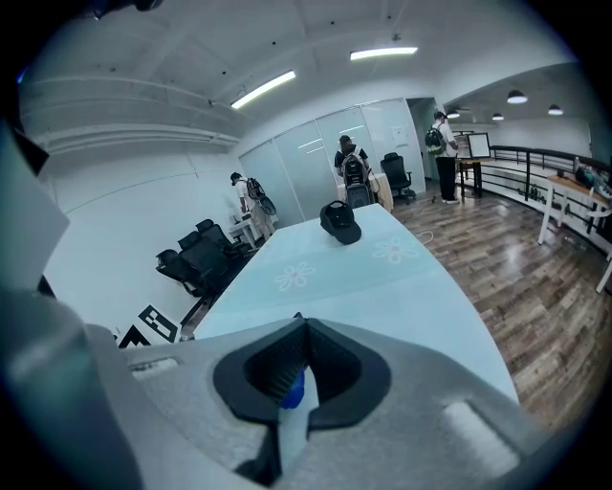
depth of pixel (324, 176) (m) = 3.26
pixel (393, 255) range from camera (m) = 0.43
pixel (212, 169) distance from viewpoint (m) = 2.72
estimated depth of pixel (411, 188) (m) = 3.03
pixel (240, 227) depth (from camera) (m) = 2.93
pixel (235, 233) range from camera (m) = 3.02
pixel (429, 198) camera distance (m) = 2.56
